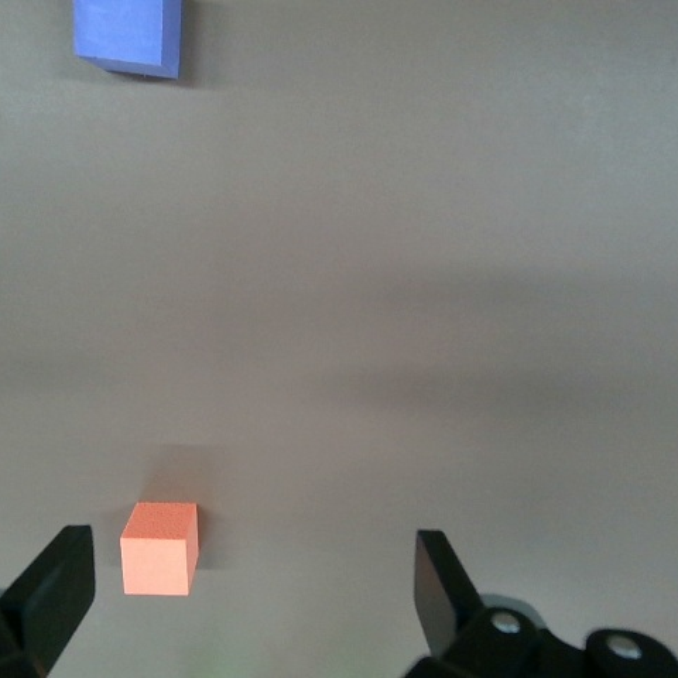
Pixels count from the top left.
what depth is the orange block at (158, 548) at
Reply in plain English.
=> Measured from the camera, the orange block at (158, 548) is 49.8 centimetres away.
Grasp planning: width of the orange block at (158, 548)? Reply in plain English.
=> The orange block at (158, 548) has a width of 7.7 centimetres.
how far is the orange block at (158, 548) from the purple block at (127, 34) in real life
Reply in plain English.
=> From the purple block at (127, 34) to the orange block at (158, 548) it is 41.9 centimetres.
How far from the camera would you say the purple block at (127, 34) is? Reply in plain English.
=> Looking through the camera, the purple block at (127, 34) is about 36.8 centimetres away.
